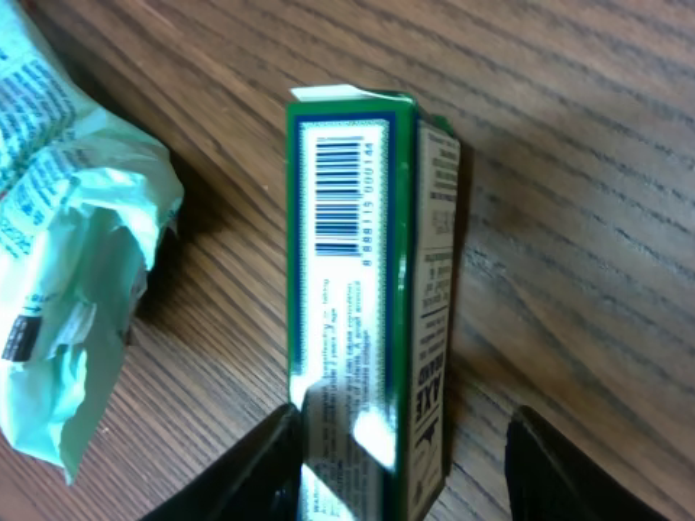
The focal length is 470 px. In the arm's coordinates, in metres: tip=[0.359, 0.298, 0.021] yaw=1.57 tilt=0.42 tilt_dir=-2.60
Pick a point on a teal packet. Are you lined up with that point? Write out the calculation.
Teal packet: pixel (64, 187)
Going straight down, the gripper lands at: (401, 430)
Offset right in the image: about -0.064 m
Offset up in the image: about 0.048 m
Image right, in the arm's axes = (cos(yaw), sin(yaw)) = (cos(1.57), sin(1.57)) = (0.001, 1.000)
Image up, in the arm's axes = (-sin(yaw), cos(yaw)) = (-1.000, 0.001)
Move = offset right * image right + offset up * image up = -0.064 * (0.001, 1.000) + 0.048 * (-1.000, 0.001) = (-0.048, -0.064) m
Target = tip + move = (0.359, 0.298) + (-0.048, -0.064) = (0.311, 0.234) m
Distance to move = sqrt((-0.048)^2 + (-0.064)^2) = 0.080 m
Lined up (within 0.02 m)? 0.080 >= 0.02, so no
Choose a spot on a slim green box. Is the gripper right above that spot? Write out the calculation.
Slim green box: pixel (372, 152)
Going straight down, the gripper lands at: (401, 430)
Offset right in the image: about -0.006 m
Offset up in the image: about 0.055 m
Image right, in the arm's axes = (cos(yaw), sin(yaw)) = (cos(1.57), sin(1.57)) = (0.001, 1.000)
Image up, in the arm's axes = (-sin(yaw), cos(yaw)) = (-1.000, 0.001)
Move = offset right * image right + offset up * image up = -0.006 * (0.001, 1.000) + 0.055 * (-1.000, 0.001) = (-0.055, -0.006) m
Target = tip + move = (0.359, 0.298) + (-0.055, -0.006) = (0.304, 0.292) m
Distance to move = sqrt((-0.055)^2 + (-0.006)^2) = 0.055 m
Lined up (within 0.02 m)? 0.055 >= 0.02, so no
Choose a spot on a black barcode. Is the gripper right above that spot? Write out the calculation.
Black barcode: pixel (338, 151)
Going straight down, the gripper lands at: (401, 430)
Offset right in the image: about -0.013 m
Offset up in the image: about 0.055 m
Image right, in the arm's axes = (cos(yaw), sin(yaw)) = (cos(1.57), sin(1.57)) = (0.001, 1.000)
Image up, in the arm's axes = (-sin(yaw), cos(yaw)) = (-1.000, 0.001)
Move = offset right * image right + offset up * image up = -0.013 * (0.001, 1.000) + 0.055 * (-1.000, 0.001) = (-0.055, -0.013) m
Target = tip + move = (0.359, 0.298) + (-0.055, -0.013) = (0.304, 0.285) m
Distance to move = sqrt((-0.055)^2 + (-0.013)^2) = 0.057 m
Lined up (within 0.02 m)? 0.057 >= 0.02, so no
